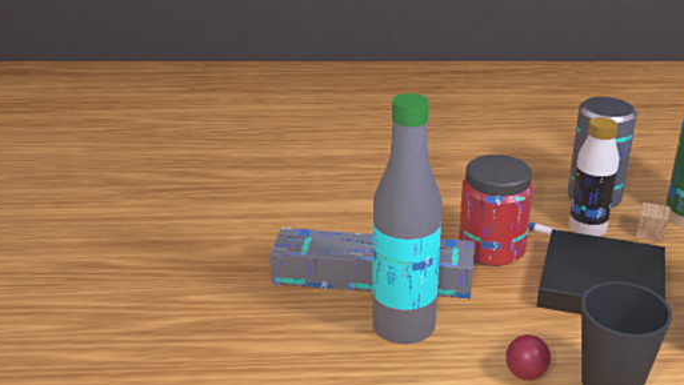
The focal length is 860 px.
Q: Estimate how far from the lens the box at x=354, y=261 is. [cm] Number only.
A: 84.3
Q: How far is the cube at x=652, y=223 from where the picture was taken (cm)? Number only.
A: 91.8
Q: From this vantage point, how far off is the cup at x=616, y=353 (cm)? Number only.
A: 67.1
